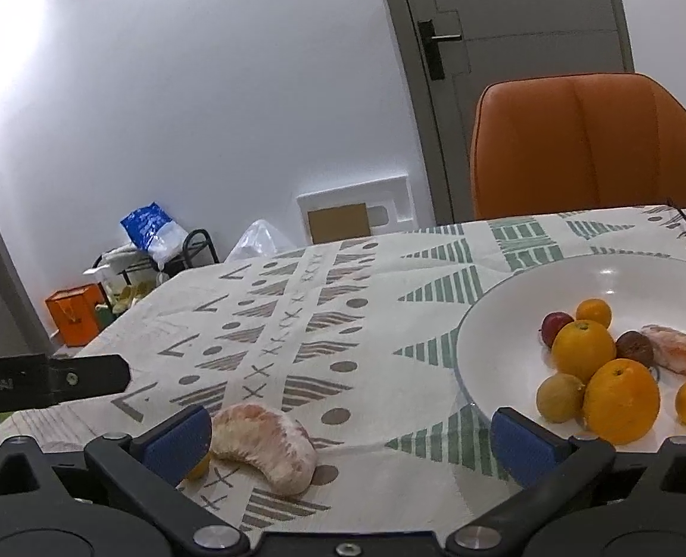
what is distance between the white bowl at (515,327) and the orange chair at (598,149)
583 millimetres.
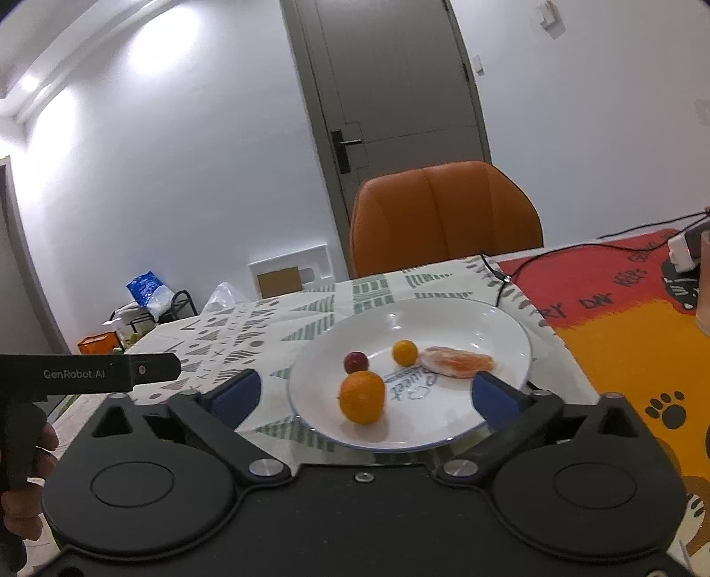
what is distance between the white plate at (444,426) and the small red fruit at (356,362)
108 millimetres.
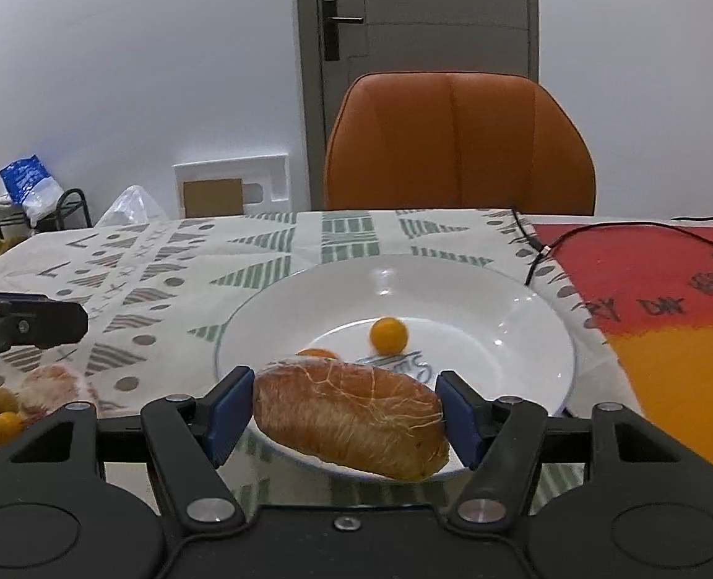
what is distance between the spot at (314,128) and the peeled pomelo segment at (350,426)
1642 millimetres.
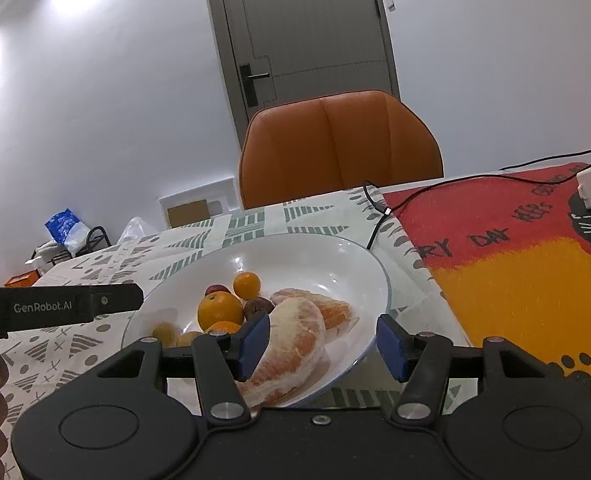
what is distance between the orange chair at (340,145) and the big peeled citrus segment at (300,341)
640 millimetres.
